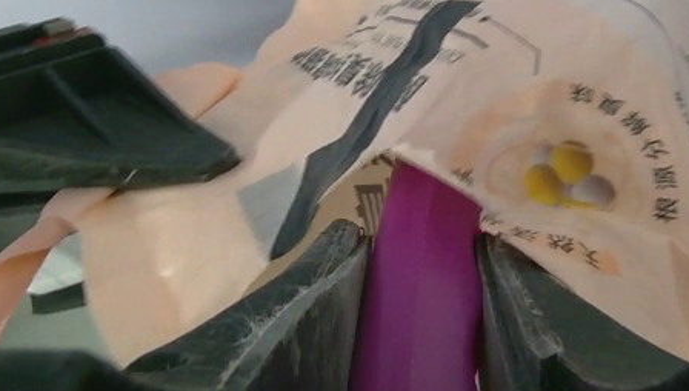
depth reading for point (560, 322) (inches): 3.3
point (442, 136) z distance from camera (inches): 5.3
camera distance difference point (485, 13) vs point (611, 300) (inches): 1.6
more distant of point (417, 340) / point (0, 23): point (0, 23)
